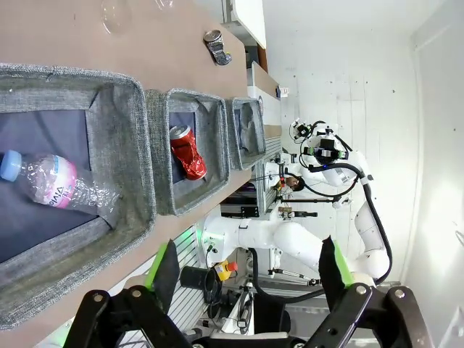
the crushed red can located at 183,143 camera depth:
53cm
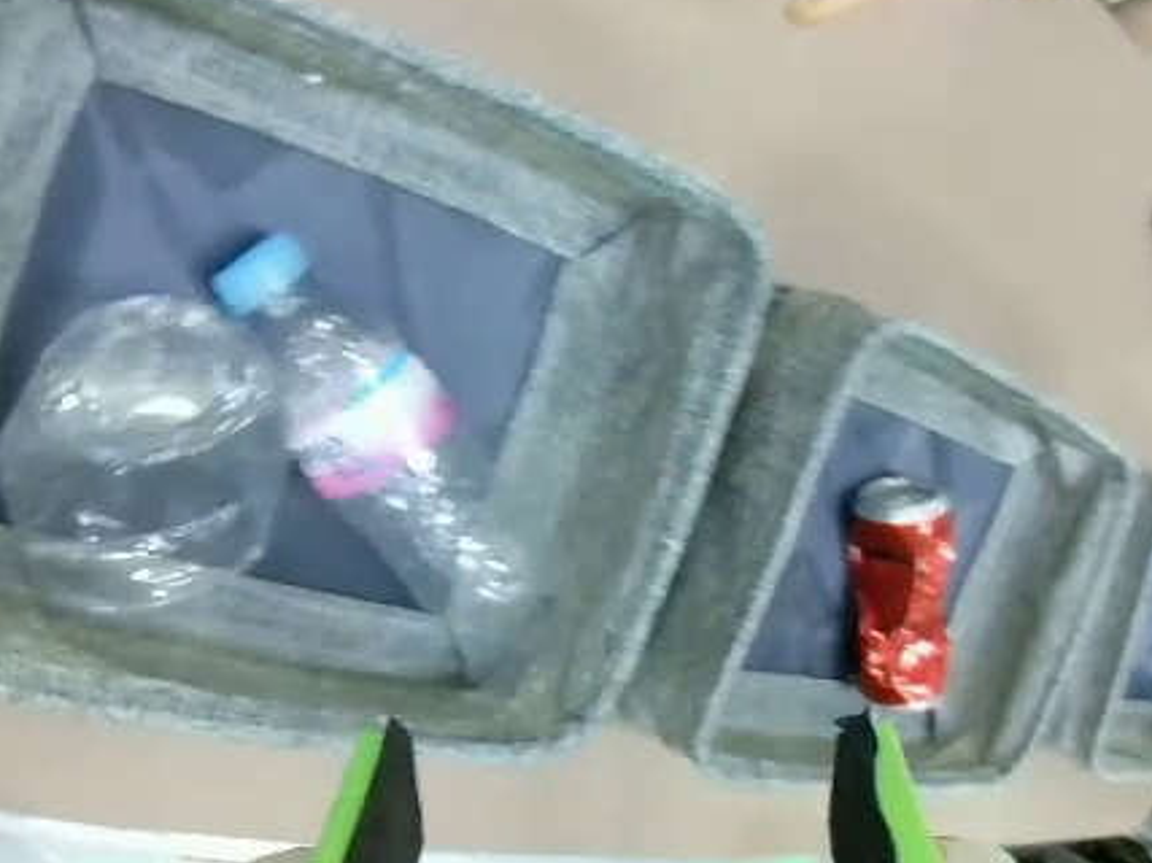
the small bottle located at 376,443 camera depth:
33cm
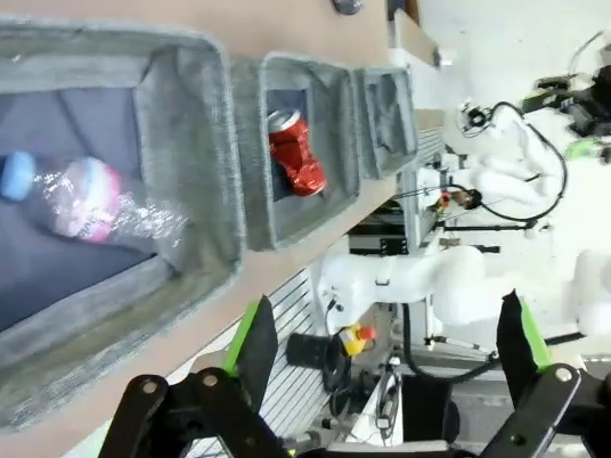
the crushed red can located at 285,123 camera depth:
52cm
